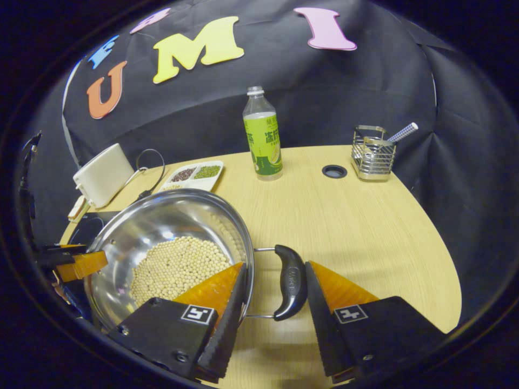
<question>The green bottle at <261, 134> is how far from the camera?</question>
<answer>That's 11.7 inches.</answer>
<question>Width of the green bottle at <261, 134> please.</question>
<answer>Somewhere near 2.4 inches.</answer>
